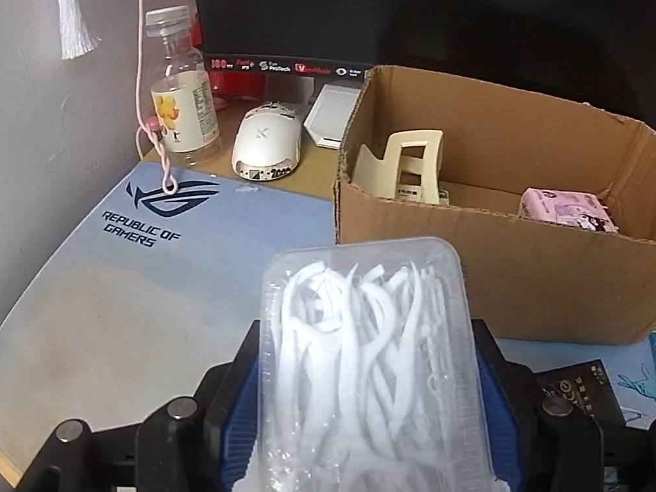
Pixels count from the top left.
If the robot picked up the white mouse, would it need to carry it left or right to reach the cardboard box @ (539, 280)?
right
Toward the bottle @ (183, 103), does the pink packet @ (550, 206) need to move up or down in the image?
up
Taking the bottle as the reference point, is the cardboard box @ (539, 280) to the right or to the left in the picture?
right
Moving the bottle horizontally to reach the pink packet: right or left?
right
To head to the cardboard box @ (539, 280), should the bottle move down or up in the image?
down
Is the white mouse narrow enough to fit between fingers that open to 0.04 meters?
no
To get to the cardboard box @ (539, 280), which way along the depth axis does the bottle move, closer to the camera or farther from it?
closer
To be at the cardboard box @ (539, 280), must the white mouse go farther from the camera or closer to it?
closer
